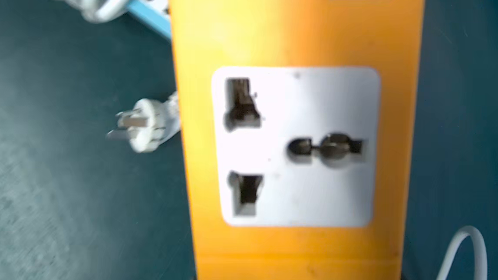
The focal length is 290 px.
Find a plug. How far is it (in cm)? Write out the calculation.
Pixel: (149, 125)
Endpoints: (139, 100), (149, 151)
Apparent span = √((149 - 139)² + (151 - 100)²) = 52 px
Physical span ≈ 3.6 cm
Depth = focal length × physical span / apparent span = 290 × 3.6 / 52 = 20.1 cm
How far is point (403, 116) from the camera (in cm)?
6.1
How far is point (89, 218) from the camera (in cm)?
21.3
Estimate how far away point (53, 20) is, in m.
0.210
